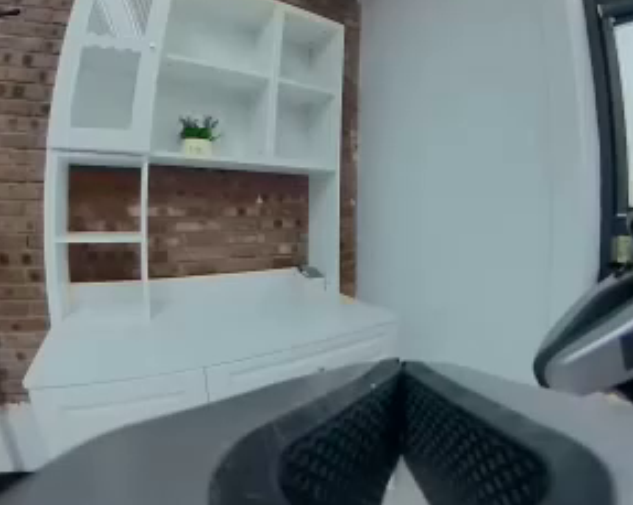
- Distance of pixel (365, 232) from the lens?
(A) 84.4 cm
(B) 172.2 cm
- B
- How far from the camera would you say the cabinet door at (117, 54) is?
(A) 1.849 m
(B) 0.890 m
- B
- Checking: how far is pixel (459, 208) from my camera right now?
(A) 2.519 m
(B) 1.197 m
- B
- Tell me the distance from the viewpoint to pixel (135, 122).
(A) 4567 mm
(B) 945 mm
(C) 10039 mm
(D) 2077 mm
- B
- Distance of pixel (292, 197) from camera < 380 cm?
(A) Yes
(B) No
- A
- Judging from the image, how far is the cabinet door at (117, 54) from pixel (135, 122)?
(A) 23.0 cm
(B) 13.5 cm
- A
